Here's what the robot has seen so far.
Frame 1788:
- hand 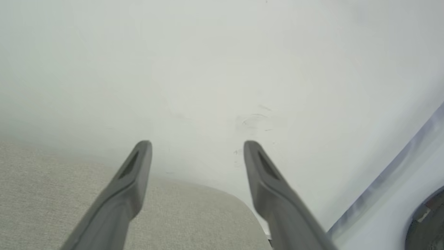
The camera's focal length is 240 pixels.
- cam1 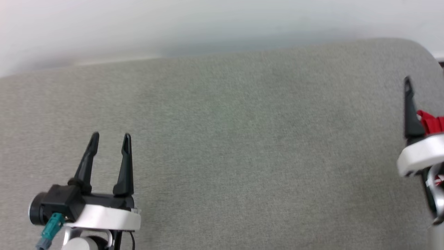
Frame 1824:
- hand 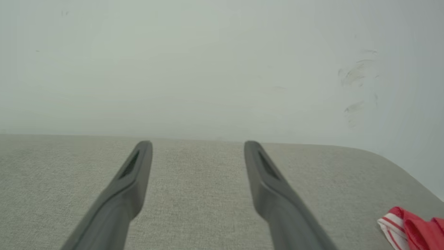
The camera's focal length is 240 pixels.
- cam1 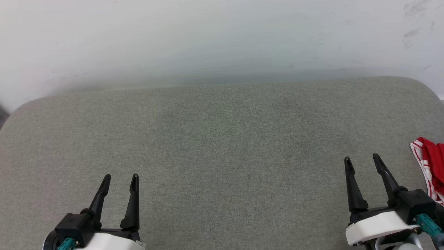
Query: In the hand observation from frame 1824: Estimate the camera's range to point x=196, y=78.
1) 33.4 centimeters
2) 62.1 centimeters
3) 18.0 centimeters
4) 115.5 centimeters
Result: 2)
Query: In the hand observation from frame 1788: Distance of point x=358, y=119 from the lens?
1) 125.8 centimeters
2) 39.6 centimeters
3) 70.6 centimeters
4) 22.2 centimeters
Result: 3)
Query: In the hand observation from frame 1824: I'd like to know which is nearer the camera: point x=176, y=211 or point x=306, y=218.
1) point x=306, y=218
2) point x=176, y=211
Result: 1)
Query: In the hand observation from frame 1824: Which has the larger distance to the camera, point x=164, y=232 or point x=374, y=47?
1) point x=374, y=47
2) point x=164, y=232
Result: 1)
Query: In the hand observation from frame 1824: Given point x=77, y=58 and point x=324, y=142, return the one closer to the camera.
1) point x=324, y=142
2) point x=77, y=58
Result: 2)
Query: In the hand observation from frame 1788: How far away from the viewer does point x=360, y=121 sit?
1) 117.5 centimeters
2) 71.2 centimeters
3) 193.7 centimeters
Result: 2)
